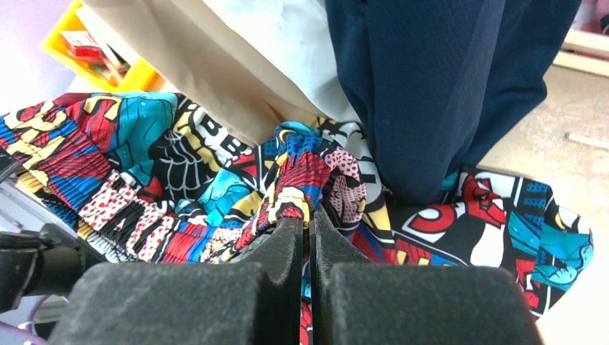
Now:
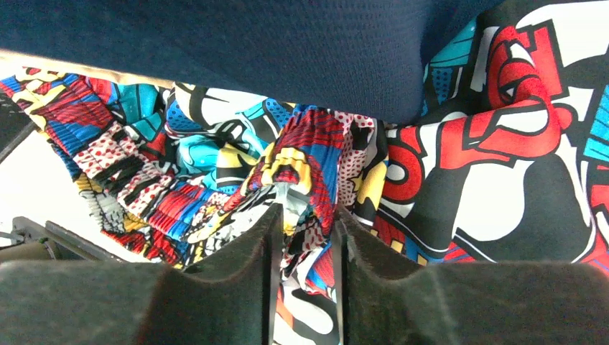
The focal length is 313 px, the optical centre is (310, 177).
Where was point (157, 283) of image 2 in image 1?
on the gripper
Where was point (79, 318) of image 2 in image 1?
on the gripper
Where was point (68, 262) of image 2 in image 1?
on the gripper
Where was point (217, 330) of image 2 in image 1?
on the gripper
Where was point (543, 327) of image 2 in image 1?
on the gripper
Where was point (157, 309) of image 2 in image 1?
on the gripper
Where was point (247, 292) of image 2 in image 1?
on the gripper
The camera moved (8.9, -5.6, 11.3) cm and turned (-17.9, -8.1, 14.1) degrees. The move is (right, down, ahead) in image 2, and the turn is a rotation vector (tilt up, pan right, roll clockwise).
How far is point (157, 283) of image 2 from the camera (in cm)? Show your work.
Match in image 1: it moves with the camera, so can't triangulate
Estimated depth: about 3.4 cm
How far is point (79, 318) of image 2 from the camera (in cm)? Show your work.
Match in image 1: it moves with the camera, so can't triangulate
Estimated depth: about 3.1 cm
